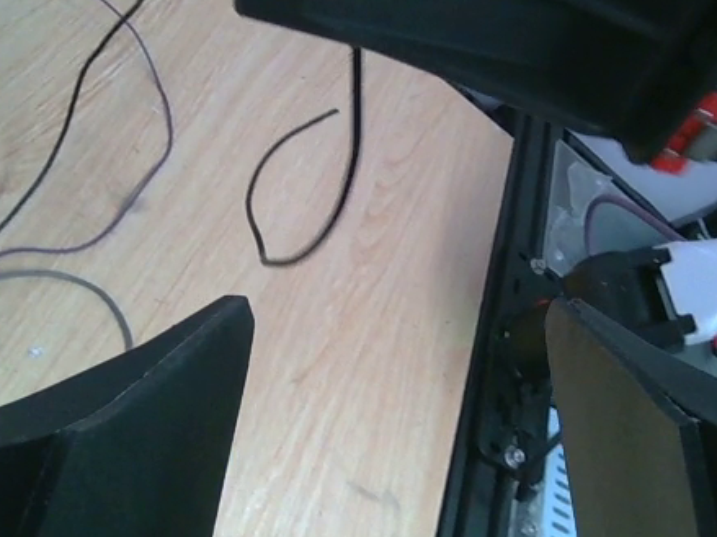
lens-to-spot at 195,400 distance: 4in.
depth to the spot at 13,230: 14in.
farther target (the spot at 108,297, the spot at 525,53): The spot at 108,297.
camera-to-spot at 325,528 distance: 15in.
